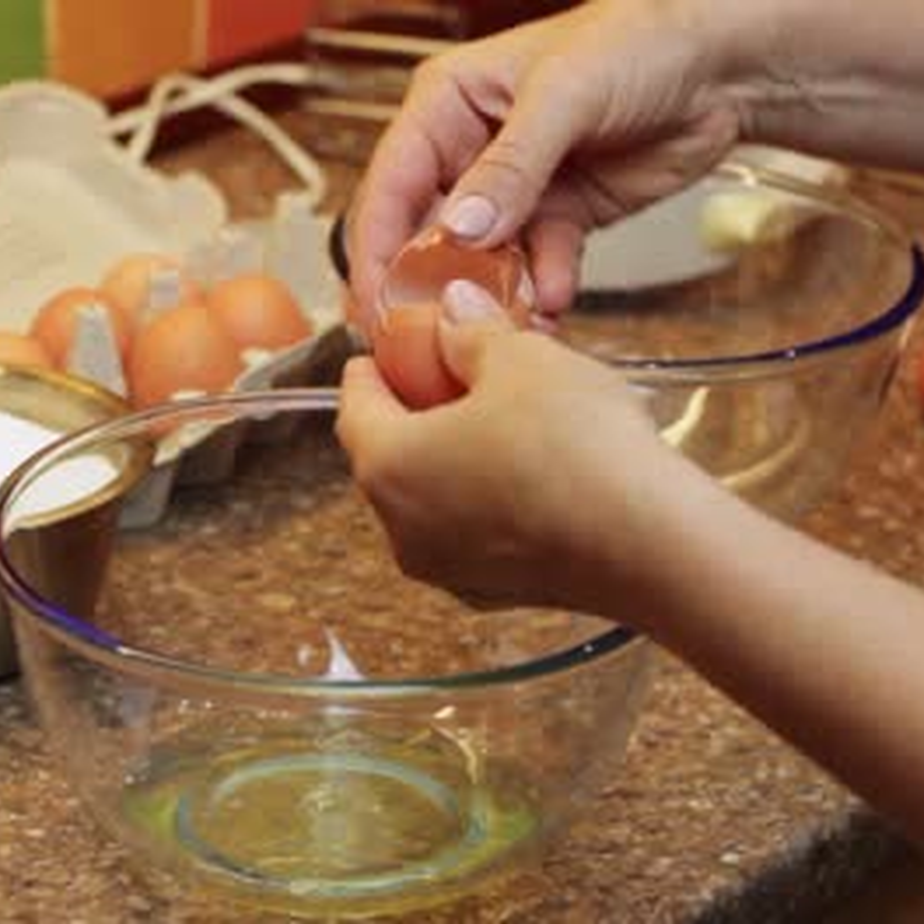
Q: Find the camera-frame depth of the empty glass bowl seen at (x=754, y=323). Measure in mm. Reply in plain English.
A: The empty glass bowl seen at (x=754, y=323) has a depth from the camera of 1681 mm.
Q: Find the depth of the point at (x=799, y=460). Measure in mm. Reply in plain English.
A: The point at (x=799, y=460) has a depth from the camera of 1545 mm.
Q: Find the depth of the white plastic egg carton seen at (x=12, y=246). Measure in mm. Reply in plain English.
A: The white plastic egg carton seen at (x=12, y=246) has a depth from the camera of 1683 mm.
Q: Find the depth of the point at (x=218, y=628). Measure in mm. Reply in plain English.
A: The point at (x=218, y=628) has a depth from the camera of 1455 mm.
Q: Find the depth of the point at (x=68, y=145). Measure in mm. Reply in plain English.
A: The point at (x=68, y=145) has a depth from the camera of 1719 mm.
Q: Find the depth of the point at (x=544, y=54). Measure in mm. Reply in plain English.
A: The point at (x=544, y=54) has a depth from the camera of 1423 mm.
